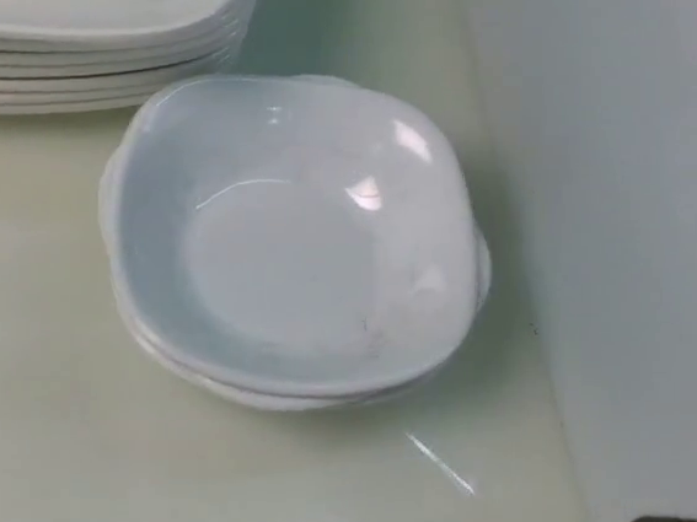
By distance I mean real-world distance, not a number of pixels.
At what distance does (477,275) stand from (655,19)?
102 mm

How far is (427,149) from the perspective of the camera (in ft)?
1.297

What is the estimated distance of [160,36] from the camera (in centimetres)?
37.1

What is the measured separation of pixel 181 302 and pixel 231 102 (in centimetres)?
7.8

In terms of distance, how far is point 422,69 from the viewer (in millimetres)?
477

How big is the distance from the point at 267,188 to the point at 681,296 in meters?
0.145

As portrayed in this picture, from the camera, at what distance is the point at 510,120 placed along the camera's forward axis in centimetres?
45.8

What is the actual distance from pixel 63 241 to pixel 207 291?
0.064 metres

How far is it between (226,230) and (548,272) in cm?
12.6

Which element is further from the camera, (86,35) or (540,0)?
(540,0)

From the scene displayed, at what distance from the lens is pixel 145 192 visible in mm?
367

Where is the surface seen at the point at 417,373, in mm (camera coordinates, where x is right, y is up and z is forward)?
(22, -36, 350)

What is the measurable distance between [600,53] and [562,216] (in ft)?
0.198

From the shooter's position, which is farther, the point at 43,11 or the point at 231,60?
the point at 231,60

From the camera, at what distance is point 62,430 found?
1.182ft

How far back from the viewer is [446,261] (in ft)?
1.248

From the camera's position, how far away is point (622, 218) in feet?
1.258

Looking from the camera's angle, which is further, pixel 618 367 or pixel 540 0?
pixel 540 0

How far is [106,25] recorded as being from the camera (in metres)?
0.361

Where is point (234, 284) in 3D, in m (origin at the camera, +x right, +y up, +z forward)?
(-0.039, -0.008, 0.375)

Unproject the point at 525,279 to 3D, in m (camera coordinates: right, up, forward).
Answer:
(0.068, -0.007, 0.433)
